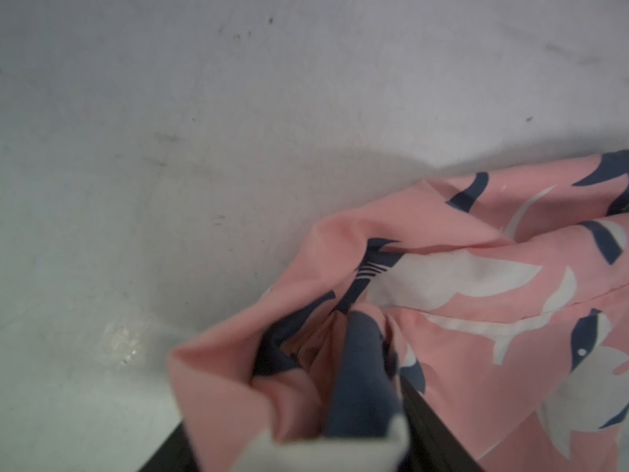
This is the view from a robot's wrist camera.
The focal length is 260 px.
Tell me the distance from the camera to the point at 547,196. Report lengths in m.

0.133 m from the camera.

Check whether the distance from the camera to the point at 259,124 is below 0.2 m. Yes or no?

yes

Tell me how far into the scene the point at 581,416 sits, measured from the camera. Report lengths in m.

It's roughly 0.153 m from the lens.

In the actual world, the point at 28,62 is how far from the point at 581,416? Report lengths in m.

Close to 0.269 m.

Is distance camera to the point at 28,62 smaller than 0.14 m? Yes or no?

yes

